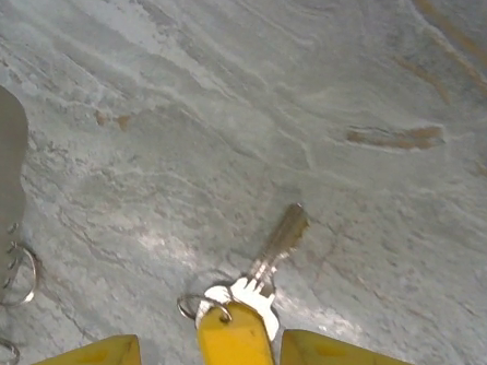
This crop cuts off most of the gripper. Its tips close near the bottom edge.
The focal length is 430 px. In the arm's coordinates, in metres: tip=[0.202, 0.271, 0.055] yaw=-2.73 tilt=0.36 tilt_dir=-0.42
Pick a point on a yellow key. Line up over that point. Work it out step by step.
Yellow key: at (238, 363)
Spot straight below the gripper: (242, 282)
Offset right in the picture ≈ -0.001 m
Offset up in the picture ≈ -0.026 m
Picture right, in the arm's axes = (cos(yaw), sin(yaw)) = (cos(-2.73), sin(-2.73)) = (-0.916, -0.400)
Picture up, in the arm's axes = (-sin(yaw), cos(yaw)) = (0.400, -0.916)
Move = offset right × picture right + offset up × picture up = -0.001 × (-0.916, -0.400) + (-0.026) × (0.400, -0.916) = (-0.009, 0.024) m
Target = tip + move = (0.202, 0.271) + (-0.009, 0.024) = (0.193, 0.295) m
Distance to move = √((-0.009)² + 0.024²) = 0.026 m
Already lined up (within 0.02 m)? 0.026 ≥ 0.02, so no
